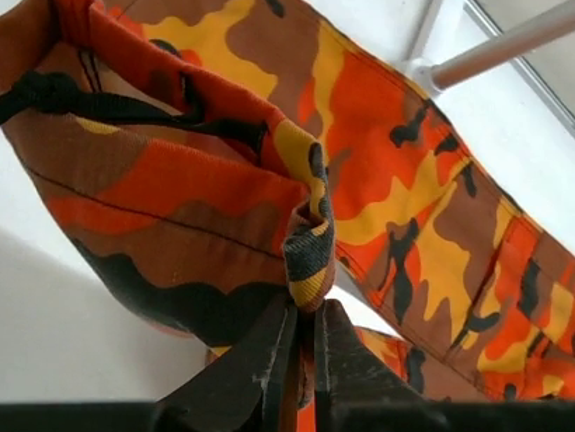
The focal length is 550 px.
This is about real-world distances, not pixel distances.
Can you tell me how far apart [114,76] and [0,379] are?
281 mm

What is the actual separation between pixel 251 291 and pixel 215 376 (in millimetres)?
59

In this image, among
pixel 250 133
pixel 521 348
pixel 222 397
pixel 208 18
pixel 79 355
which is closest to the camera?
pixel 222 397

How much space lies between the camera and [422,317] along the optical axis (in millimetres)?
525

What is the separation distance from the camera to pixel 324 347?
10.2 cm

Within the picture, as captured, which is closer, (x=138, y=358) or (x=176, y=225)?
(x=176, y=225)

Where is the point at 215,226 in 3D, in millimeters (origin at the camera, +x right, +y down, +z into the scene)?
(-20, 3, 155)

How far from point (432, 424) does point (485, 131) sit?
0.625 metres

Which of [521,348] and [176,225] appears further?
[521,348]

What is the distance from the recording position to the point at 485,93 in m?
0.618

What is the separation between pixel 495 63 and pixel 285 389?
17.08 inches

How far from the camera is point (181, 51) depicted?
458mm

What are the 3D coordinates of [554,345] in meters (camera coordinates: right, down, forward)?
(0.306, 0.149, 0.598)

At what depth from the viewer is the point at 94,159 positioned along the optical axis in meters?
0.162

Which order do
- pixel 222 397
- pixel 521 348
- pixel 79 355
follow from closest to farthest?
pixel 222 397 → pixel 79 355 → pixel 521 348

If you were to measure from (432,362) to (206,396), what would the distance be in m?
0.455

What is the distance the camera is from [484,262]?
1.878 ft

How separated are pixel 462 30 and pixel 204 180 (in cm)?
54.6

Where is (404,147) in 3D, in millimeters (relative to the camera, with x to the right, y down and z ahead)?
(111, -64, 518)

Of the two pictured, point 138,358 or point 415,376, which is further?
point 415,376

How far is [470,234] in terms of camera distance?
22.44 inches

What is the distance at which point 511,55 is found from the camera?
0.443m

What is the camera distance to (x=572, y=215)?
65.7 centimetres
